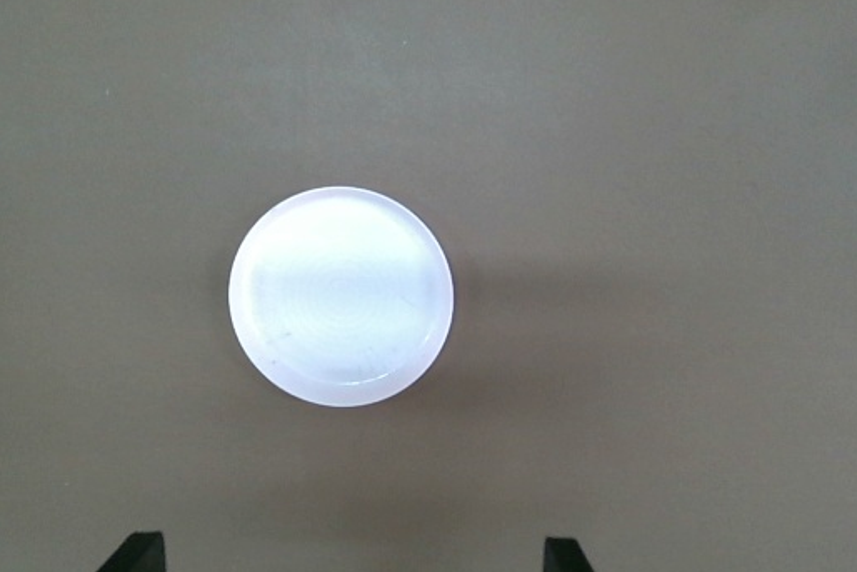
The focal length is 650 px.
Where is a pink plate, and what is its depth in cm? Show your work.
Position in the image: (344, 319)
Opposite edges: (227, 296), (454, 296)
Size in pixels = 454 - 227 = 227 px
Physical size ~ 18.8 cm
Distance = focal length * physical size / size in pixels = 650 * 18.8 / 227 = 53.8 cm
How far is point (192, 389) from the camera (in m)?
0.572
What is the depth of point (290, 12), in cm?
50.4
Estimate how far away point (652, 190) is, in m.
0.533
